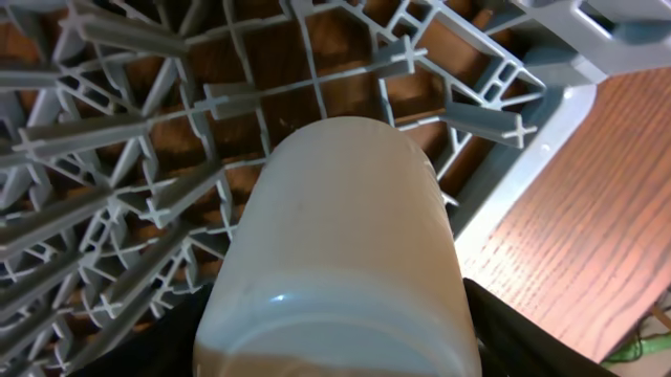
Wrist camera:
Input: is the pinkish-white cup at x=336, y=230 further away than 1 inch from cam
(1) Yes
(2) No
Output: (1) Yes
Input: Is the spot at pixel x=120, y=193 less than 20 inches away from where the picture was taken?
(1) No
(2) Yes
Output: (2) Yes
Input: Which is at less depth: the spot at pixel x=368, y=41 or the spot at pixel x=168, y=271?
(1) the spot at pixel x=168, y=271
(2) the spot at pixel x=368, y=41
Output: (2) the spot at pixel x=368, y=41
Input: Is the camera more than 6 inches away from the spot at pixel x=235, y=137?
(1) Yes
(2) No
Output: (1) Yes
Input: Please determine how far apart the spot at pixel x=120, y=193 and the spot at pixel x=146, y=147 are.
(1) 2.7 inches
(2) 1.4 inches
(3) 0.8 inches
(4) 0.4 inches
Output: (2) 1.4 inches
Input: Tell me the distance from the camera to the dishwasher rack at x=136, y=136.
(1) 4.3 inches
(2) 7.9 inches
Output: (2) 7.9 inches
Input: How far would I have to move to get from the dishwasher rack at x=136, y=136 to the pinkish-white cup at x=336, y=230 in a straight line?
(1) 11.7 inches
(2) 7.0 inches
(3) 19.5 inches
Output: (2) 7.0 inches
